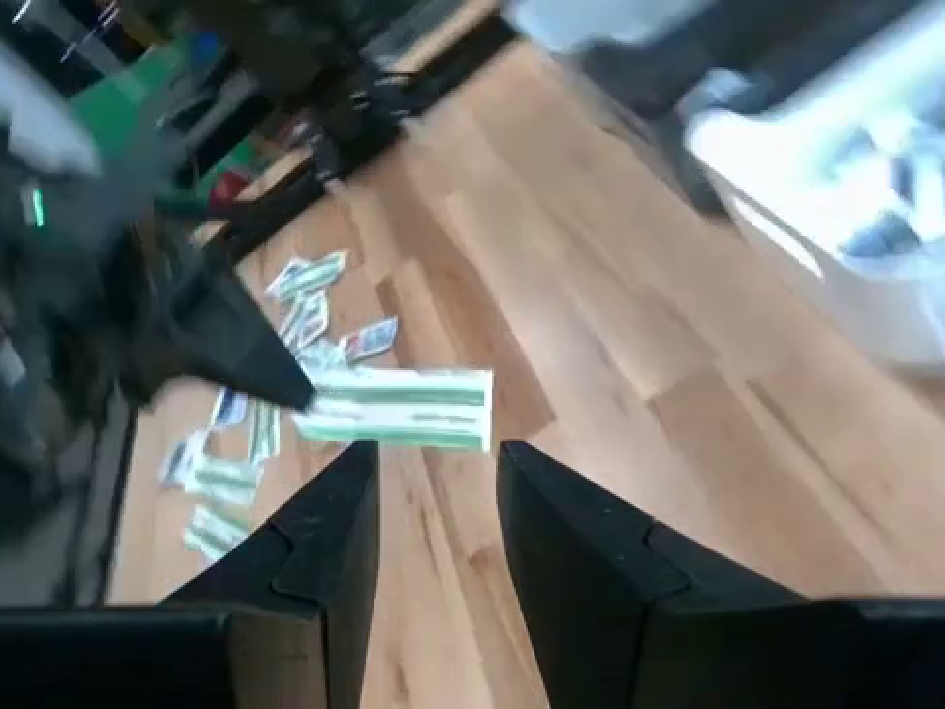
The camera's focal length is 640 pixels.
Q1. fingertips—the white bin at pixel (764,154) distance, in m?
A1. 0.304 meters

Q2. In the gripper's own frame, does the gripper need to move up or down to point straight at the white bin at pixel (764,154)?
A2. up

